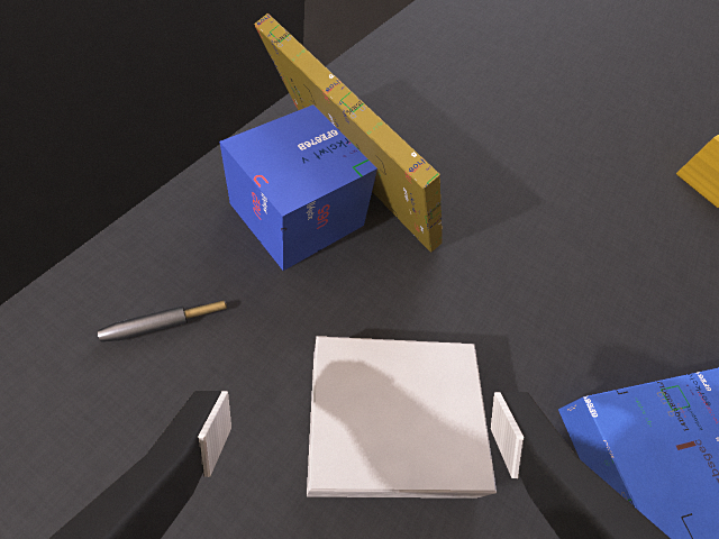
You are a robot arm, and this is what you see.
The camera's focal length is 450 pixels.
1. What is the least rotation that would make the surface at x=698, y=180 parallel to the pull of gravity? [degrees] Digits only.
0
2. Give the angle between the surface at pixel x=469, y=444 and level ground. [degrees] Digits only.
0
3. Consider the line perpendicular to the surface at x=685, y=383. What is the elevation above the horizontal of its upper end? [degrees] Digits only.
90
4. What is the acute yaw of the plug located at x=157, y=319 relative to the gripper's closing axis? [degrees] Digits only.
21
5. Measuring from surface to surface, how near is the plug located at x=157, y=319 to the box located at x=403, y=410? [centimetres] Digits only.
4.5
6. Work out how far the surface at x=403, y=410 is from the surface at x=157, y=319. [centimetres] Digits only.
11.0
